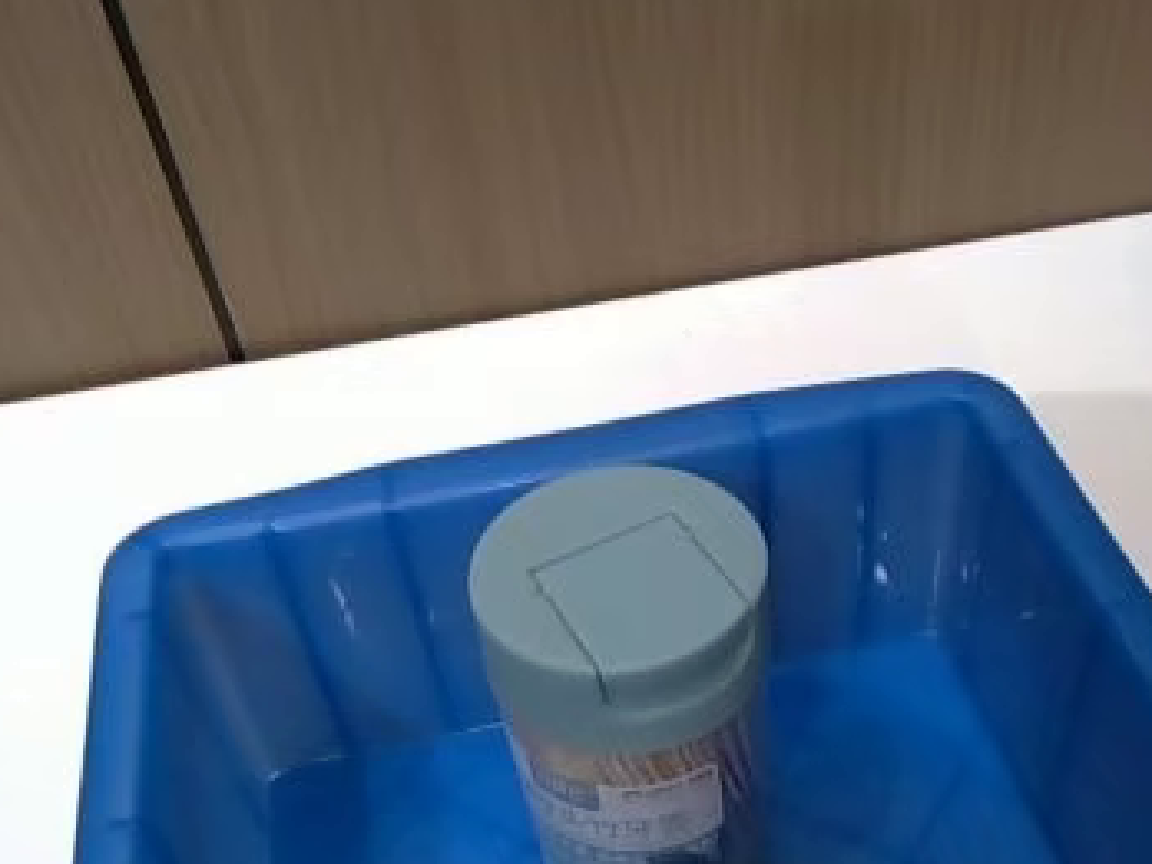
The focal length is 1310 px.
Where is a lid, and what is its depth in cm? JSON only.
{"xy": [614, 577], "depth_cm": 20.6}
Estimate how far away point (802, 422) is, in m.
0.259
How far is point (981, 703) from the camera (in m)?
0.285
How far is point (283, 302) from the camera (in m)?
0.404
